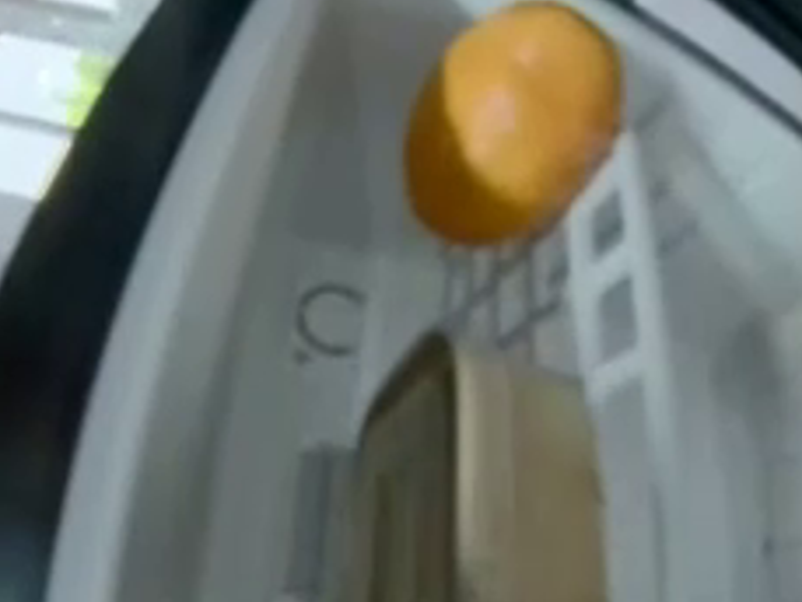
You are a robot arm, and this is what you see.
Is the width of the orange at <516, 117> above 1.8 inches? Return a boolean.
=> true
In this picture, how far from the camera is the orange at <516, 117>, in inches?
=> around 5.8 inches
